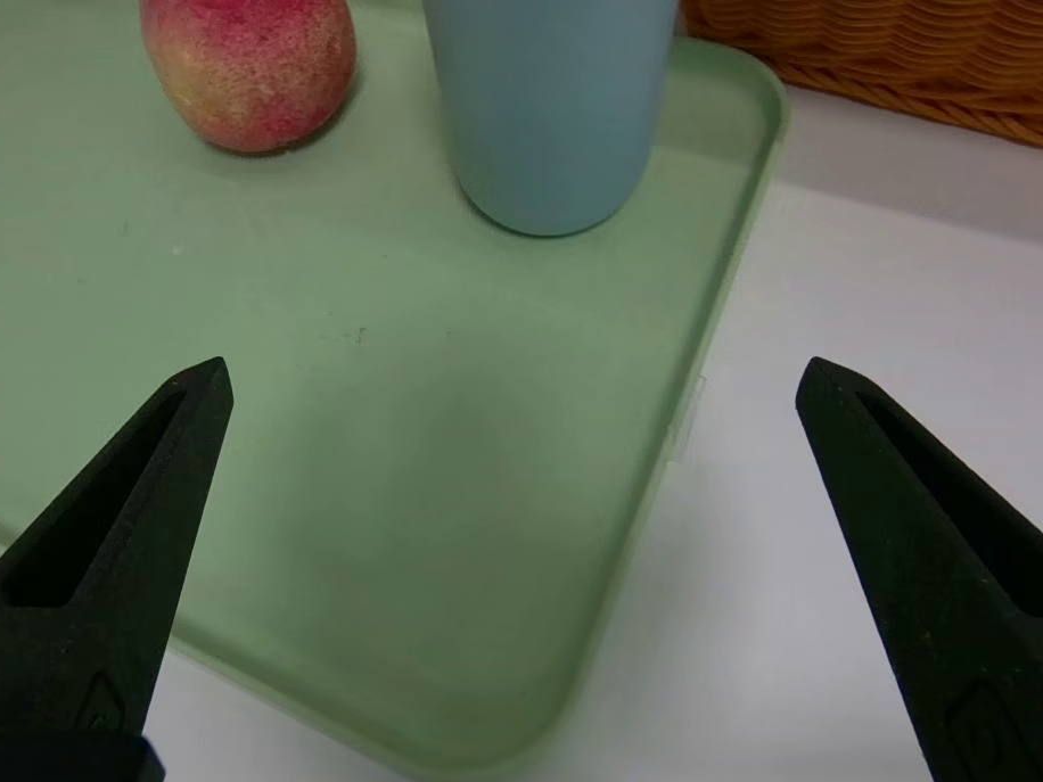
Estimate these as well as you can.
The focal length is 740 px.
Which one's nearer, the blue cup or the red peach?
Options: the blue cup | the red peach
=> the blue cup
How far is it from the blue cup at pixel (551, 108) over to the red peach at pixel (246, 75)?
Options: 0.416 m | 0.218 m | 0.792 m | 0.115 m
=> 0.115 m
